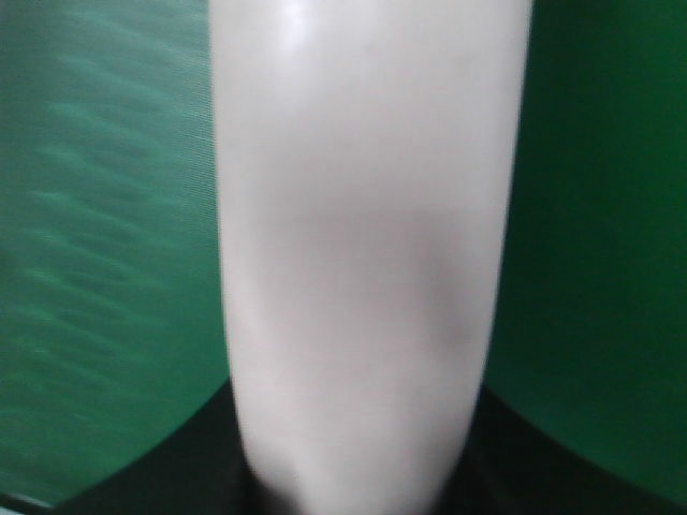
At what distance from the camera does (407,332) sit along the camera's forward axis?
2.87 inches

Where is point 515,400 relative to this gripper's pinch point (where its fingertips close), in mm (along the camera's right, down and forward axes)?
(77, 42, 120)

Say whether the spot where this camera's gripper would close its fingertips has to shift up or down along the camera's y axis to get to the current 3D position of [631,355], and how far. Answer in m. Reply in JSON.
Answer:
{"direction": "down", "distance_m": 0.020}

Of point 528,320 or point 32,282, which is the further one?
point 32,282

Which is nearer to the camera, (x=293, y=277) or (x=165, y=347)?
(x=293, y=277)

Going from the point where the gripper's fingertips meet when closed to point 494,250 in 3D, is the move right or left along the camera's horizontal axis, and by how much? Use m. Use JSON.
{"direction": "right", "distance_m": 0.022}

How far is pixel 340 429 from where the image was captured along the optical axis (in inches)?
2.97

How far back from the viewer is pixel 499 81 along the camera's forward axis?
71 mm

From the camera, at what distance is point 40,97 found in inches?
9.33

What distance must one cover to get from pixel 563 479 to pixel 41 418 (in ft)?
0.913

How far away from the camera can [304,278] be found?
7.2 centimetres

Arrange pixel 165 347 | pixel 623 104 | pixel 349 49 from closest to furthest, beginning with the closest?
pixel 349 49
pixel 623 104
pixel 165 347

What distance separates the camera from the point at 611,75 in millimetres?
209

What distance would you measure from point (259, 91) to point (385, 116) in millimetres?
17

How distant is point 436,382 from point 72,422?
254 mm

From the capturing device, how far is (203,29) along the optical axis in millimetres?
195

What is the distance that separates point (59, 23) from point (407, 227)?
22.5 cm

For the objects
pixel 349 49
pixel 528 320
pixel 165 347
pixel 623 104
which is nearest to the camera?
pixel 349 49

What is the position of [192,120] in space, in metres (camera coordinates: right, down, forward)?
(-0.066, -0.052, 0.231)

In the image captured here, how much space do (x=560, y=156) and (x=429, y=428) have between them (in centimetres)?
17.0

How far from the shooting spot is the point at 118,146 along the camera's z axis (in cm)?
23.7

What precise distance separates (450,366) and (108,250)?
0.696 feet

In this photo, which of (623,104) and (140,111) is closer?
(623,104)

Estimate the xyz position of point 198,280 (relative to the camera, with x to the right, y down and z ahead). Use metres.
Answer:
(-0.068, 0.019, 0.245)

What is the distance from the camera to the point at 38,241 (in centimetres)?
25.1

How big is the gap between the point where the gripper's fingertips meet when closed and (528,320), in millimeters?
138

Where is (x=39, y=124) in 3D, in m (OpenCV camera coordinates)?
(-0.137, -0.052, 0.240)
